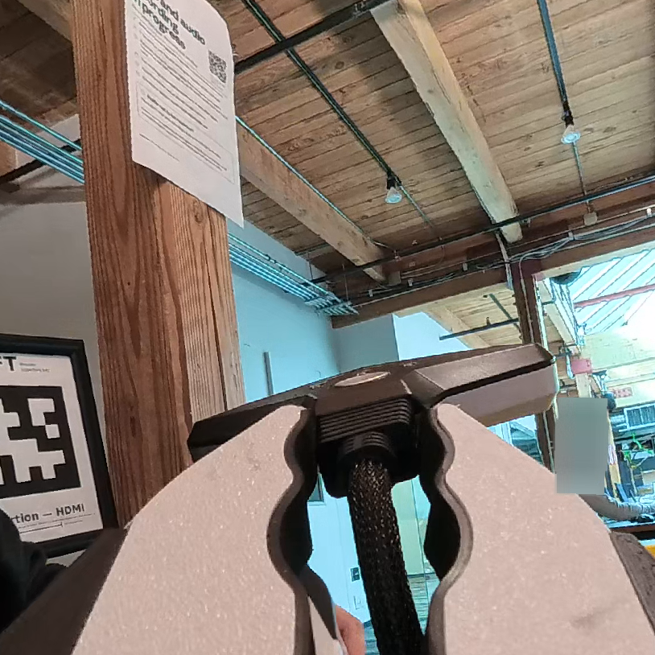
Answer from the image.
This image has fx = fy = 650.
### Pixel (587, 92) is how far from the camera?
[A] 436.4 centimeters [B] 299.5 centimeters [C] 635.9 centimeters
[A]

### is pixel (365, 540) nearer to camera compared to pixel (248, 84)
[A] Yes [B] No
[A]

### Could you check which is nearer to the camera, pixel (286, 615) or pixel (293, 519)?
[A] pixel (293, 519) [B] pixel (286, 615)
[B]

